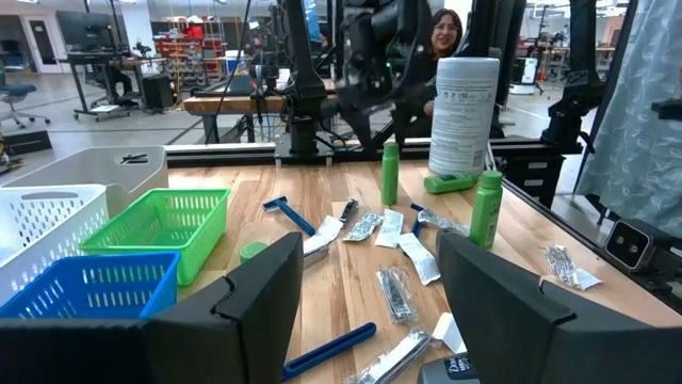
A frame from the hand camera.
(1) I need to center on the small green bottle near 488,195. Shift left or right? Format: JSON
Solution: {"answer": "right"}
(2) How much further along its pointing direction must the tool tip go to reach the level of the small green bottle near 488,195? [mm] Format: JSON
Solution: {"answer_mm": 280}
